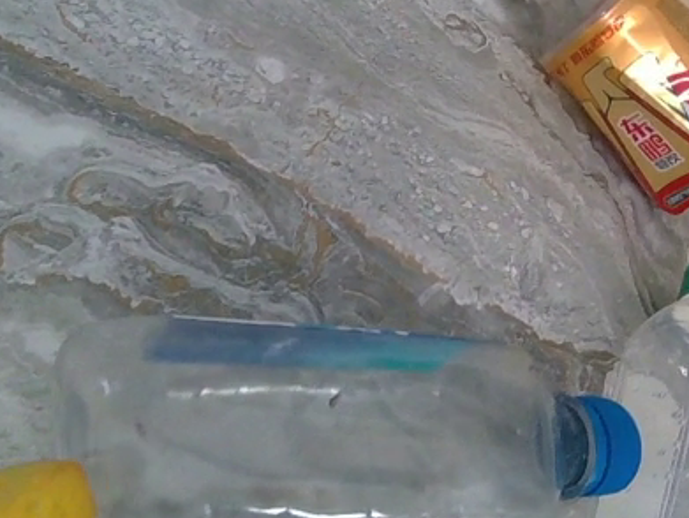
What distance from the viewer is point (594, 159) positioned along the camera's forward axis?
0.973 ft

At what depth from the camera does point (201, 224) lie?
0.705 ft

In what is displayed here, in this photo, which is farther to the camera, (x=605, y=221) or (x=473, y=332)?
(x=605, y=221)

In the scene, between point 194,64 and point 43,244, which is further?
point 194,64

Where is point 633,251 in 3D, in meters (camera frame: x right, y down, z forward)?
(0.126, -0.003, 0.289)

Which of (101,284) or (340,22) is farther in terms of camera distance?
(340,22)

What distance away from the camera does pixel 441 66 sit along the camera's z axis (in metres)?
0.275

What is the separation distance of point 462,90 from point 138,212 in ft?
0.453

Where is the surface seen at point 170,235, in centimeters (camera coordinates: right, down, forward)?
(-5.1, -0.7, 21.0)

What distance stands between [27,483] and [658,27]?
0.257 m

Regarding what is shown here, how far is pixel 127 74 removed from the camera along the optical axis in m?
0.220

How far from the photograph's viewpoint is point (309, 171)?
0.773 ft

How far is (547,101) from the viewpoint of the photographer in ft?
0.968

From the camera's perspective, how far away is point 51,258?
0.640 feet

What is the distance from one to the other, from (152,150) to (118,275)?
0.133ft

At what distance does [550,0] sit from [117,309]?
20.4 cm

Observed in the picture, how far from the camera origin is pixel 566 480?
0.198 metres
